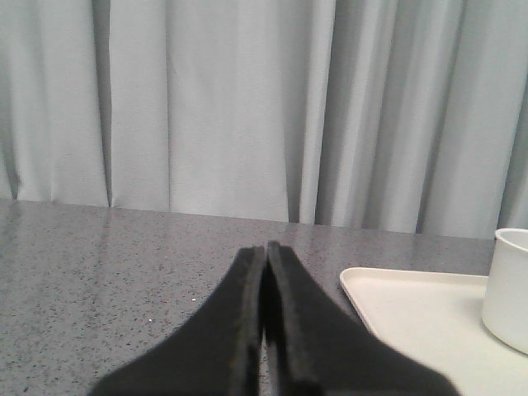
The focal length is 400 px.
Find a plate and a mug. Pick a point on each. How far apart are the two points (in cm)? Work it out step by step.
Plate: pixel (412, 309), depth ≈ 39.0 cm
Mug: pixel (507, 285), depth ≈ 33.7 cm
Difference across the image ≈ 7.0 cm
Depth difference = 39.0 − 33.7 = 5.3 cm
Distance = √(difference across the image² + depth difference²) = √(7.0² + 5.3²) = 8.8 cm
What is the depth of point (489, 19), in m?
0.64
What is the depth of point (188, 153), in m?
0.63
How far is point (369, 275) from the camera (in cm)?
45.0
